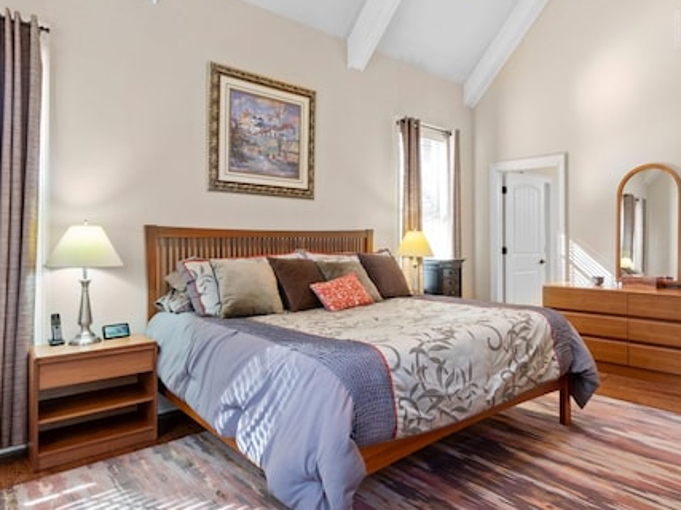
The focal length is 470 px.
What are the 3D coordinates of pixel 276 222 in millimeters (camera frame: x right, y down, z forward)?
(-521, -284, 4176)

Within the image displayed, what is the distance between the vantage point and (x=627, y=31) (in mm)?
4313

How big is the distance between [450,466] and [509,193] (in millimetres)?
3990

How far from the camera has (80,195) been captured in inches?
128

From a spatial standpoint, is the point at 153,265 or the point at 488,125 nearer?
the point at 153,265

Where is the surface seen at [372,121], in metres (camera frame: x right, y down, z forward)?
(0.35, -1.36, 4.80)

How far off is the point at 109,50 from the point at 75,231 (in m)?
1.27

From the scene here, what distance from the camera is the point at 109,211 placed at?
11.0 feet

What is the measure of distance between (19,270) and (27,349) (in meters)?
0.45

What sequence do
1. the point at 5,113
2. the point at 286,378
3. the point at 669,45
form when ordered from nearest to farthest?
the point at 286,378 < the point at 5,113 < the point at 669,45

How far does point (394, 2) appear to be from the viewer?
4.17 metres

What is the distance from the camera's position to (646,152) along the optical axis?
4.24 metres

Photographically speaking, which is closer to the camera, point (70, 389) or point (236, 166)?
point (70, 389)

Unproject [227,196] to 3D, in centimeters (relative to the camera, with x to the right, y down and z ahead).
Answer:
(-87, -46, 390)

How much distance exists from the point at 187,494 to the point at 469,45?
5.05 m

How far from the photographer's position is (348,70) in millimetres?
4606

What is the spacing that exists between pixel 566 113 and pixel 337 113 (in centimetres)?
251

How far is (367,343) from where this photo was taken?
2111 mm

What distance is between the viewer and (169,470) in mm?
2644

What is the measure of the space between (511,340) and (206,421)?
162 centimetres

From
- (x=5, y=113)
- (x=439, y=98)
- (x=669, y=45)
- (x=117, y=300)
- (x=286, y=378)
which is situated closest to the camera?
(x=286, y=378)

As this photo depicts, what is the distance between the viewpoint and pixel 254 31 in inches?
157

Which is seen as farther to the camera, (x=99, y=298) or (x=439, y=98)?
(x=439, y=98)
